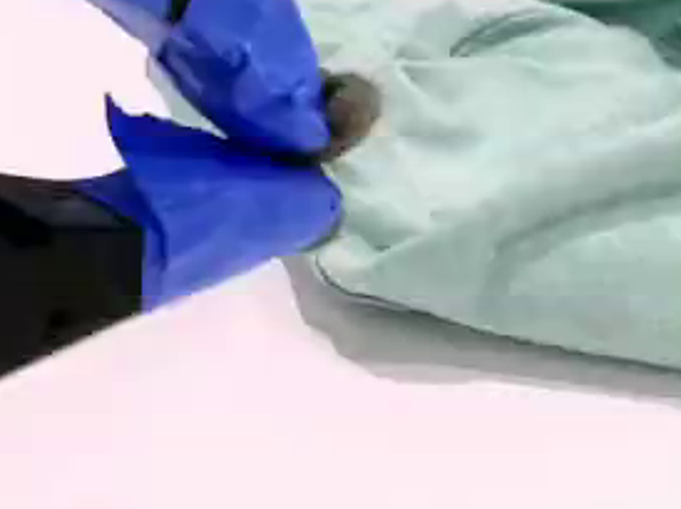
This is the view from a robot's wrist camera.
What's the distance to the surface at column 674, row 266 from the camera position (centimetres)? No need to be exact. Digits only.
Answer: 21
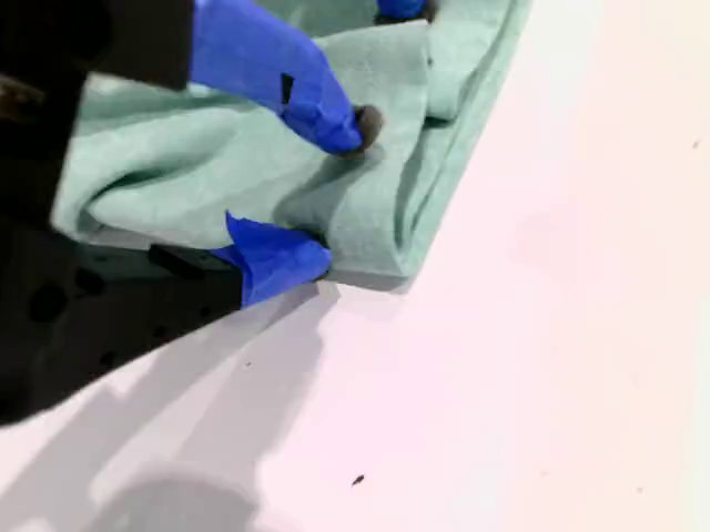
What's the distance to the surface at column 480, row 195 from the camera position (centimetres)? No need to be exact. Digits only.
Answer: 21
